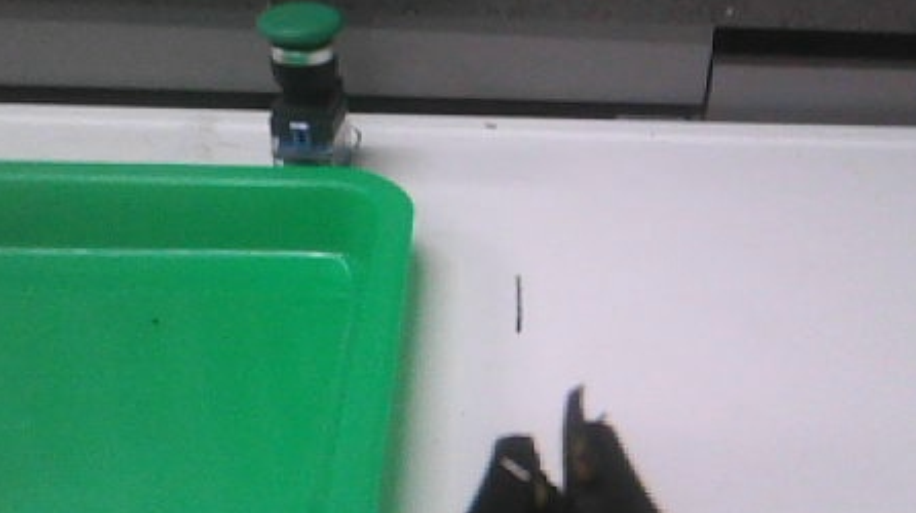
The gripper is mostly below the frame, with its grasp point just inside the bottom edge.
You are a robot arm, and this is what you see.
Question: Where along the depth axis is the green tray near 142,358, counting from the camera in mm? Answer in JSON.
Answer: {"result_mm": 361}

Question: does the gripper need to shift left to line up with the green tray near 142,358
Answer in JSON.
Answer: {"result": true}

